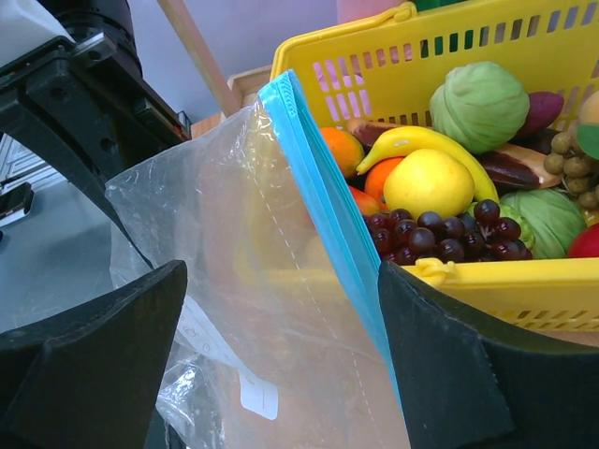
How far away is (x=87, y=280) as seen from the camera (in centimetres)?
65.9

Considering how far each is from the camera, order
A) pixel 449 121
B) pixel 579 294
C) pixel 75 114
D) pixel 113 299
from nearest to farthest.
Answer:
1. pixel 113 299
2. pixel 75 114
3. pixel 579 294
4. pixel 449 121

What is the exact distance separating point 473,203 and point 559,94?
18.9cm

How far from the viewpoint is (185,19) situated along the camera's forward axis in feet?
1.817

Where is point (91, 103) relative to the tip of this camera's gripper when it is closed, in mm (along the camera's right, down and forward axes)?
(-98, -80, 34)

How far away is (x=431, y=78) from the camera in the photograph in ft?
1.460

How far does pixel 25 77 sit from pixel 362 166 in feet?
1.061

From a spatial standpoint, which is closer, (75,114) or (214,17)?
(75,114)

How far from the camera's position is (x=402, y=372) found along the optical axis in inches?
4.60

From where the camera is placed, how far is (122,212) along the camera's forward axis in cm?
20.8

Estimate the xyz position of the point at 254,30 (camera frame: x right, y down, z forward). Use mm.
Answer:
(-86, -388, 731)

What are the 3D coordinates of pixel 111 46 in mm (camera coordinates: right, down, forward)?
(-94, -90, 184)

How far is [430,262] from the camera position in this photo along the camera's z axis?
0.775 ft

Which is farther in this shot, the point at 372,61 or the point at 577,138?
the point at 372,61

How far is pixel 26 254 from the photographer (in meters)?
0.748

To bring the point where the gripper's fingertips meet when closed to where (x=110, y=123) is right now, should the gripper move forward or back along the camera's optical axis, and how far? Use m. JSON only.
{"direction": "forward", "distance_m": 0.049}

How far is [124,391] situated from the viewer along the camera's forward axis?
0.319ft

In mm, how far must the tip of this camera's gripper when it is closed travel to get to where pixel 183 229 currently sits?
76

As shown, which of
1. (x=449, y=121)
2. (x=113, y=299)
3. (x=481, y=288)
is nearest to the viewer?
(x=113, y=299)

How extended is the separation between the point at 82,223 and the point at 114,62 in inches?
25.94

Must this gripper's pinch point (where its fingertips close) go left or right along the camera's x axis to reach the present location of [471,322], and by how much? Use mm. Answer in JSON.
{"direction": "right", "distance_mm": 47}

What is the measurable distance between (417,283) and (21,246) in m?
0.905

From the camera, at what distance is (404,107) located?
1.583 feet

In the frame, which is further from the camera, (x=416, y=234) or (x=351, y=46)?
(x=351, y=46)

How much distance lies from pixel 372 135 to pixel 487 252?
0.743 feet

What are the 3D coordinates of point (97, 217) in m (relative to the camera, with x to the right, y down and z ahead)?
(-0.409, -0.010, 0.744)

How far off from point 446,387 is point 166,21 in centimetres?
79.4
